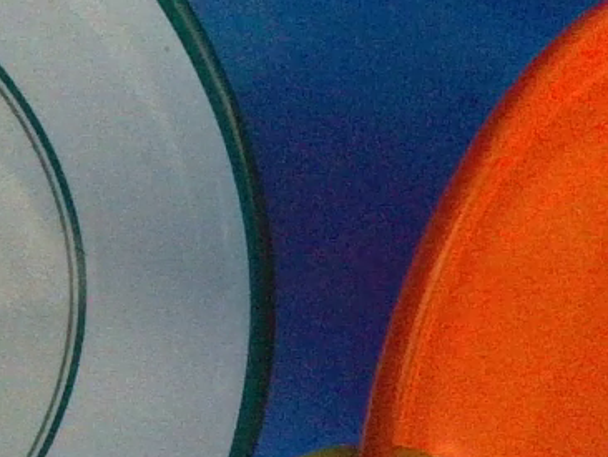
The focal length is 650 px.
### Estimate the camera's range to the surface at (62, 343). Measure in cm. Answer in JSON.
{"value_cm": 10.7}

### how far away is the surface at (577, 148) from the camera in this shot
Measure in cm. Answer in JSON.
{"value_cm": 12.6}

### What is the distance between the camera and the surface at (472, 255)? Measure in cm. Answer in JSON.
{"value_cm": 11.6}

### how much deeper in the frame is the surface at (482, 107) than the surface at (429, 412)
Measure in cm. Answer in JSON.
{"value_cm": 6.0}

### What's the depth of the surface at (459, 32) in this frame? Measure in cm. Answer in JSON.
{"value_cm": 16.9}

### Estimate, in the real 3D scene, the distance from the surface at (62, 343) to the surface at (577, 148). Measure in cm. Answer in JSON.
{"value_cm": 10.2}

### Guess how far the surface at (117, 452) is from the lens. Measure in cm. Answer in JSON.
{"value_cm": 10.8}

